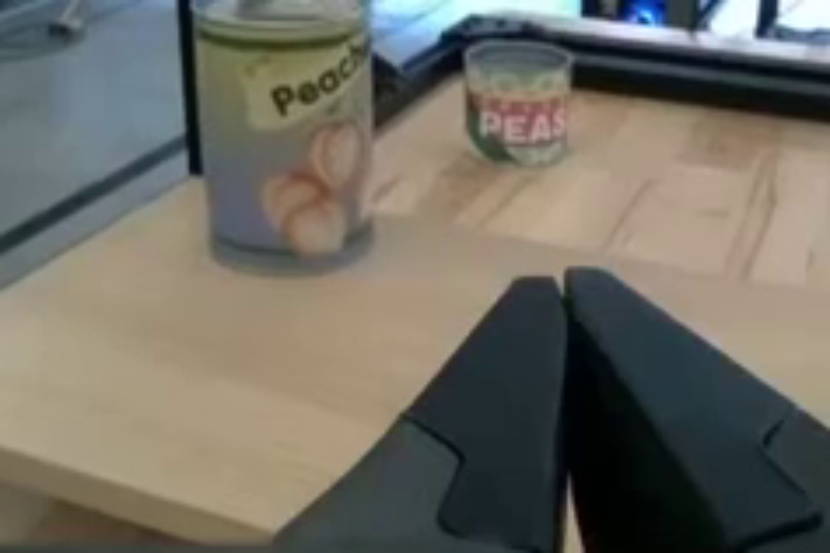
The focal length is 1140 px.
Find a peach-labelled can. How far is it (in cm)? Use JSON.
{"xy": [285, 113], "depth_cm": 40.4}
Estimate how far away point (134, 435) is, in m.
0.329
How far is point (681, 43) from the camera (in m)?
0.838
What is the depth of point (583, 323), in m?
0.092
